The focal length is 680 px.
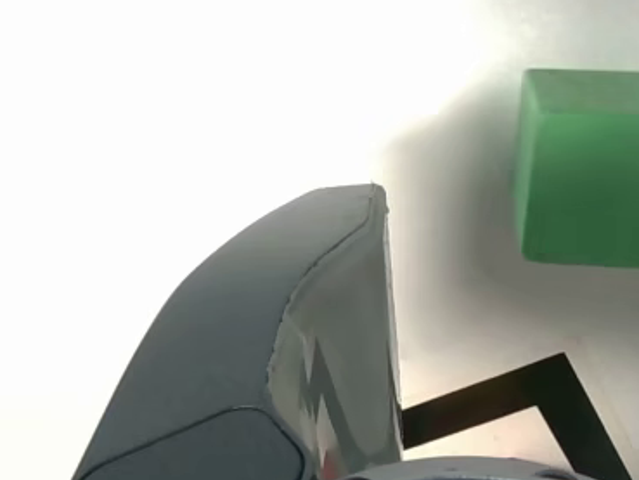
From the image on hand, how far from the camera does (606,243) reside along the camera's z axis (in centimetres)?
16.0

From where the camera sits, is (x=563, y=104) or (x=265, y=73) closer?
(x=563, y=104)

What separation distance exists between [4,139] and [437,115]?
14.1cm

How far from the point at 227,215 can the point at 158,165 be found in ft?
0.089

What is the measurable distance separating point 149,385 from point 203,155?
14.5 cm

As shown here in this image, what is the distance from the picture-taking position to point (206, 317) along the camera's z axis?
9.0 centimetres

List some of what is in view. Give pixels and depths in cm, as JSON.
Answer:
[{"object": "green cube", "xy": [612, 184], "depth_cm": 15.4}]

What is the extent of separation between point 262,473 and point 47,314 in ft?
0.708

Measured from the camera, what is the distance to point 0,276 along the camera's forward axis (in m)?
0.257

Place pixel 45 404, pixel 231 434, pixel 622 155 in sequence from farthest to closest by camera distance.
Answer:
1. pixel 45 404
2. pixel 622 155
3. pixel 231 434

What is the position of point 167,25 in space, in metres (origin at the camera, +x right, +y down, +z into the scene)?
(-0.044, -0.062, 0.201)

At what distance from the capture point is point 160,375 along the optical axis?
8.2cm

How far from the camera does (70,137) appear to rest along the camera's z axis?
0.738ft

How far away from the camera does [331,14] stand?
19.0 centimetres

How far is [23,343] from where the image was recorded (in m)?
0.270

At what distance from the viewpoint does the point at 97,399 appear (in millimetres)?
277

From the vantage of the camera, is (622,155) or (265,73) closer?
(622,155)

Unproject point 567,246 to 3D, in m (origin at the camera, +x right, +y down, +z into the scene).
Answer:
(0.061, 0.002, 0.163)
